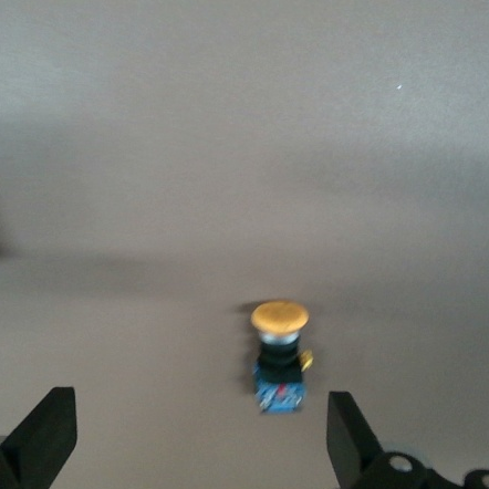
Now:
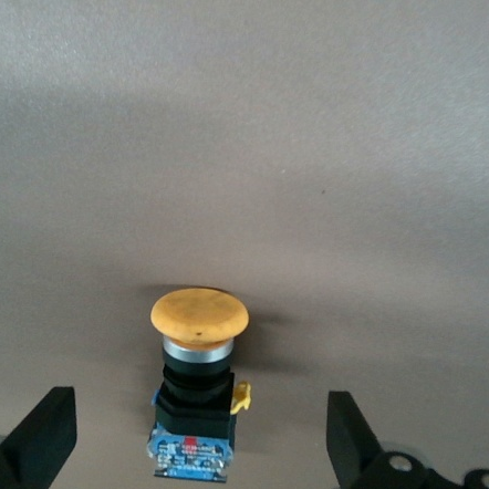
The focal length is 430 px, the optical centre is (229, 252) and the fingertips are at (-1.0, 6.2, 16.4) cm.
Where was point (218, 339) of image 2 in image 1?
[290, 330]
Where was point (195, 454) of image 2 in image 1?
[284, 395]
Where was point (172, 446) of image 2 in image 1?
[270, 393]
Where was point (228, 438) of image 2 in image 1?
[302, 383]
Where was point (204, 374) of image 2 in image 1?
[283, 351]
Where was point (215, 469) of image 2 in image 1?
[294, 405]
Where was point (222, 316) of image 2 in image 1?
[291, 317]
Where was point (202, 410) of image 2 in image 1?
[285, 369]
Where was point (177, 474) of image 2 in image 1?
[273, 410]
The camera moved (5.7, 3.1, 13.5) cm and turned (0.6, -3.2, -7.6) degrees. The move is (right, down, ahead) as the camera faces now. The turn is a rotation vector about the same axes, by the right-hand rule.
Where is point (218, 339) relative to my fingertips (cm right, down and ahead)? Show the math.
Same point in image 1: (290, 330)
Lens distortion: small
With the camera's turn undone = (290, 330) rotated by (-0.6, 3.2, 7.6) degrees = (303, 344)
Parallax in x = 303 - 218 = 85 px
Pixels from centre = 303 - 229 = 74 px
Depth = (focal length × move right - pixels from centre × move ahead) / parallax = (430 × 5.7 - 74 × 13.5) / 85 = (2451 - 999) / 85 = 1452 / 85 = 17.1 cm
Right of the camera = (x - centre x) × depth / focal length = (218 - 229) × 17.1 / 430 = -0.4 cm
Down from the camera = (y - centre y) × depth / focal length = (339 - 252) × 17.1 / 430 = 3.5 cm
From the fingertips = (right, down, depth) - fingertips = (-0.4, 3.5, 17.1) - (-1.0, 6.2, 16.4) = (0.6, -2.7, 0.7) cm
Between the fingers? no
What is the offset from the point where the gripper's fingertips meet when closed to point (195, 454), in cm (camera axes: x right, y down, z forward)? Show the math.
Same point in image 1: (284, 395)
Lens distortion: small
With the camera's turn undone = (284, 395) rotated by (-0.6, 3.2, 7.6) degrees = (289, 409)
Parallax in x = 289 - 195 = 94 px
Pixels from centre = 289 - 229 = 60 px
Depth = (focal length × move right - pixels from centre × move ahead) / parallax = (430 × 5.7 - 60 × 13.5) / 94 = (2451 - 810) / 94 = 1641 / 94 = 17.5 cm
Right of the camera = (x - centre x) × depth / focal length = (195 - 229) × 17.5 / 430 = -1.4 cm
Down from the camera = (y - centre y) × depth / focal length = (454 - 252) × 17.5 / 430 = 8.2 cm
From the fingertips = (right, down, depth) - fingertips = (-1.4, 8.2, 17.5) - (-1.0, 6.2, 16.4) = (-0.4, 2.0, 1.1) cm
Between the fingers? no
